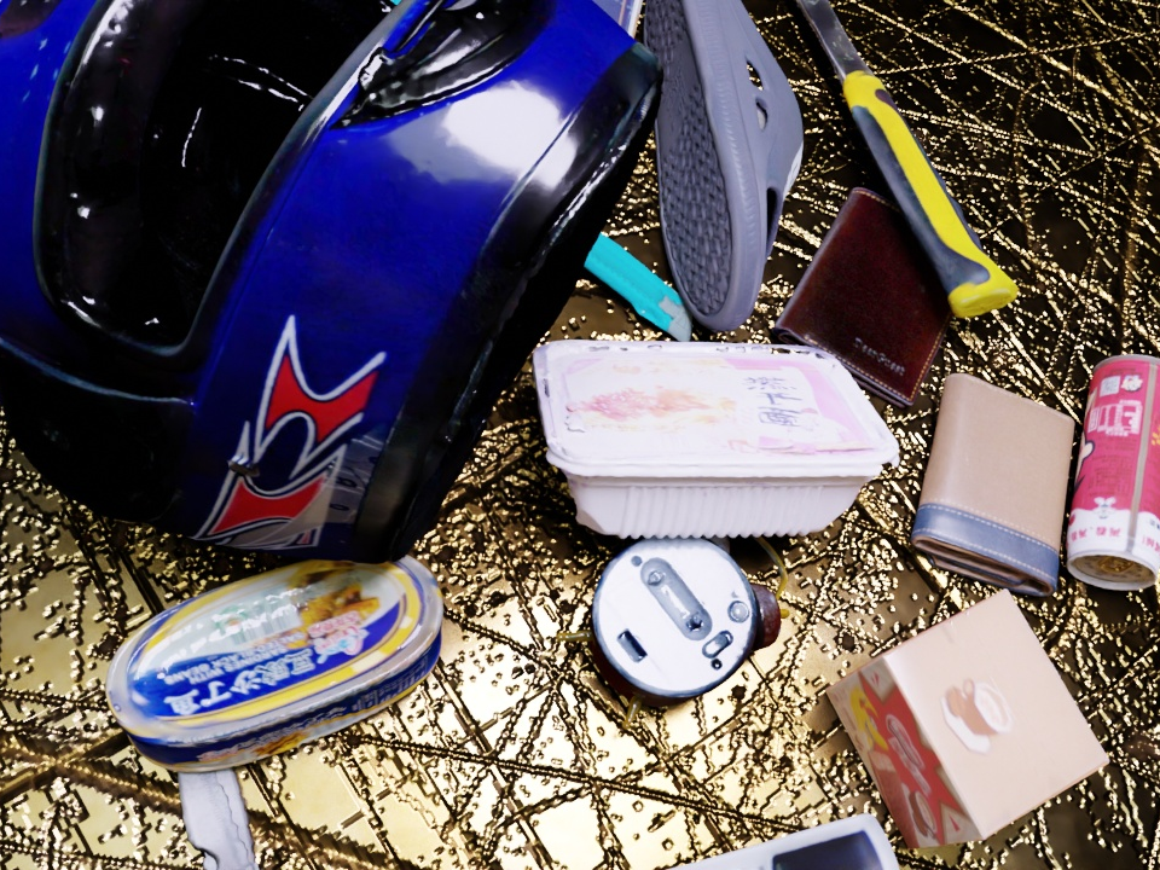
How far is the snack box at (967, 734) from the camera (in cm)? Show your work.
Edges: (874, 781), (1059, 673)
True size: about 10.6 cm
Apparent size = sqrt((1059 - 874)^2 + (781 - 673)^2) = 214 px
Focal length: about 1110 px
Depth = focal length * true size / apparent size = 1110 * 10.6 / 214 = 55.0 cm
